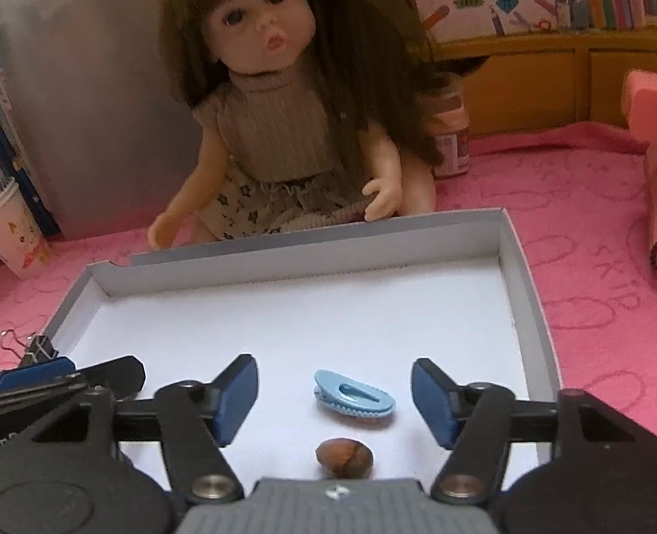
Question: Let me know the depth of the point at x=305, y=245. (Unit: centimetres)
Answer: 25.3

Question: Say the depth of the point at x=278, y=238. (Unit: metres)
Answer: 0.255

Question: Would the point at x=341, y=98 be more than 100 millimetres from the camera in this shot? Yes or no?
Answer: yes

